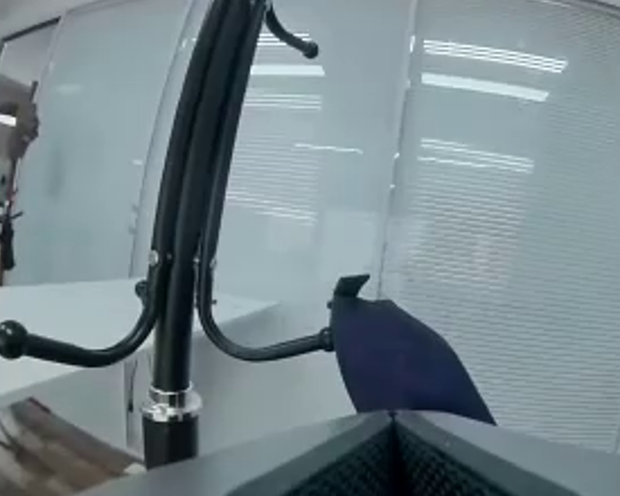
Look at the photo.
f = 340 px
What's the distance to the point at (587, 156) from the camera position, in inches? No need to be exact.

37 in

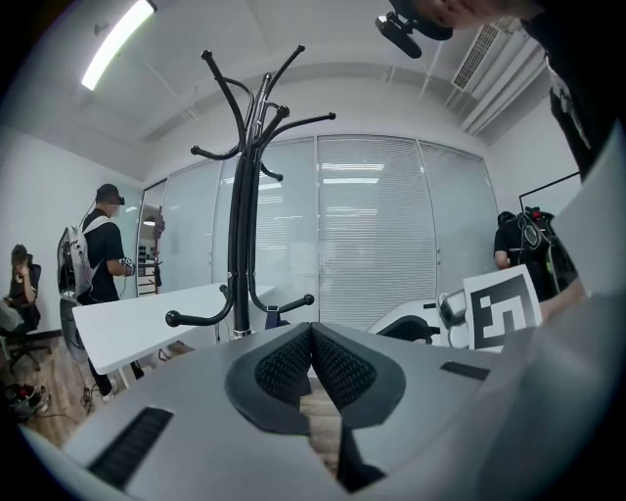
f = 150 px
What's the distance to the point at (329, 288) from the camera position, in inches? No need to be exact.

46 in

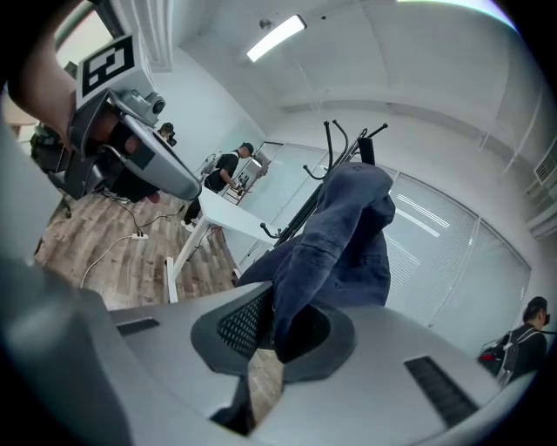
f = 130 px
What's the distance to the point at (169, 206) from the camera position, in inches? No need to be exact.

71 in

